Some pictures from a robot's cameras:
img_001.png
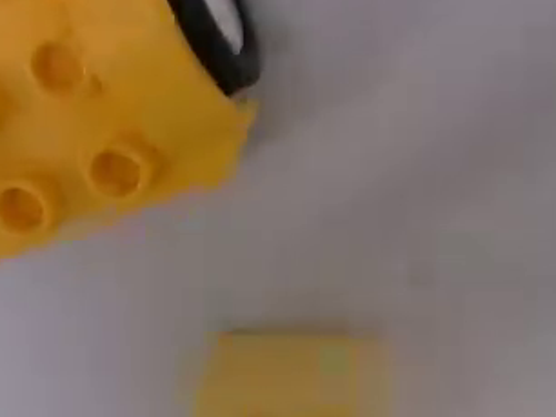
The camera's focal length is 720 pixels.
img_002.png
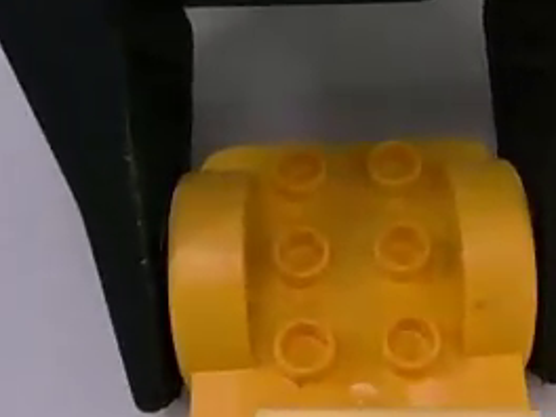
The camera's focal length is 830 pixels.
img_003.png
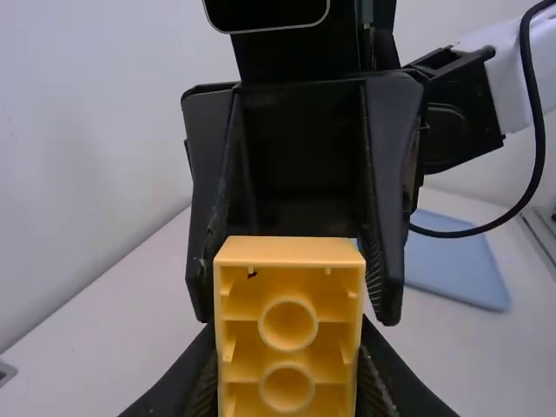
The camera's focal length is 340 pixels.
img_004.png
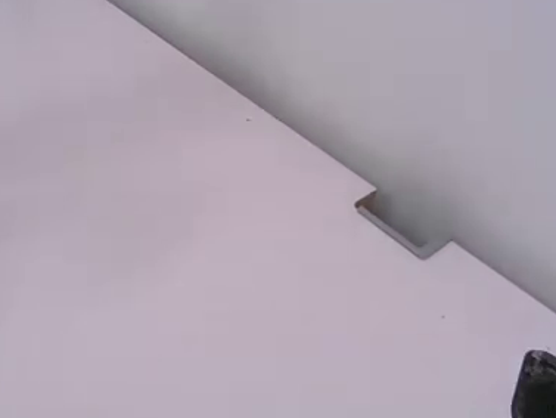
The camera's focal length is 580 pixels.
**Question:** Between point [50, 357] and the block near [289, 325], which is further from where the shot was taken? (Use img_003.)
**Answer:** point [50, 357]

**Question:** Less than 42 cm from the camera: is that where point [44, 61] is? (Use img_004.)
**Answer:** no

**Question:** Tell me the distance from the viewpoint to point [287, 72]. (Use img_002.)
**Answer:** 18.3 cm

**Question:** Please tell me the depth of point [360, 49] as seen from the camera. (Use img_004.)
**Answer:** 42.8 cm

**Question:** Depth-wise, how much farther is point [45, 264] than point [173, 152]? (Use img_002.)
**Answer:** 2.2 cm

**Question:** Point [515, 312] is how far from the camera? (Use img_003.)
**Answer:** 51.3 cm

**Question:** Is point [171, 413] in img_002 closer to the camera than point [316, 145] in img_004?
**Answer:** yes

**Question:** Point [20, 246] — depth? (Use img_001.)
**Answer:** 10.9 cm

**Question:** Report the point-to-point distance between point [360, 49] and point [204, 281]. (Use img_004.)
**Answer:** 20.6 cm

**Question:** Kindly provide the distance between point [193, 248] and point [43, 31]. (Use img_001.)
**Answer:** 4.8 cm

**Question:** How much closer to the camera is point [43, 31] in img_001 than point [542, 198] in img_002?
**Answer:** 3.3 cm

